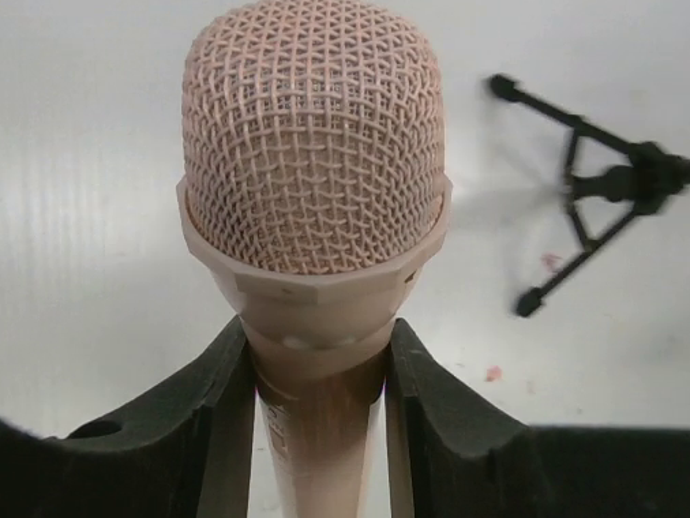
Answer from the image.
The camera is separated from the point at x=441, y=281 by 0.35 m.
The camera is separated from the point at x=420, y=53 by 0.09 m.
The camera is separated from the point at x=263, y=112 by 0.08 m.
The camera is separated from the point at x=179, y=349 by 0.30 m.
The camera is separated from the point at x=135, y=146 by 0.29 m.
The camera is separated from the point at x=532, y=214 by 0.38 m.
